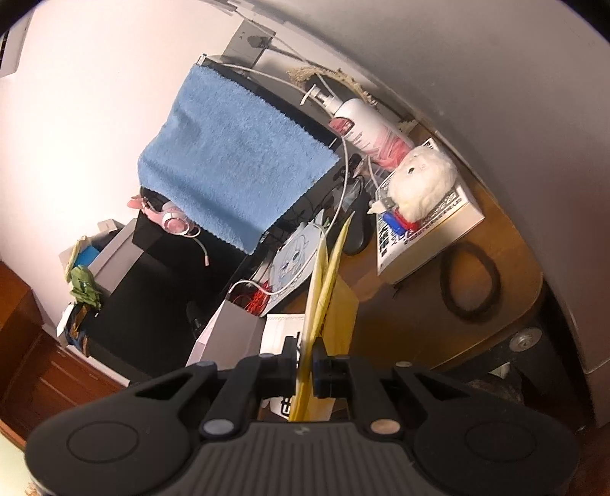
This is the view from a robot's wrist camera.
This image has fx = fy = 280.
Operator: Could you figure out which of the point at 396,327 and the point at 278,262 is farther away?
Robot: The point at 278,262.
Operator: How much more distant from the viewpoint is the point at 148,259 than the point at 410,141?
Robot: 41.4 cm.
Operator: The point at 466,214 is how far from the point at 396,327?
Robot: 12.4 cm.
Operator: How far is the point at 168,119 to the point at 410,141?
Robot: 50.5 cm.
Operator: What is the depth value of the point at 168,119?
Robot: 51.0 cm.
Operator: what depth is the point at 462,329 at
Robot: 18.6 cm.
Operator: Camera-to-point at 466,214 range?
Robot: 21.6 cm.
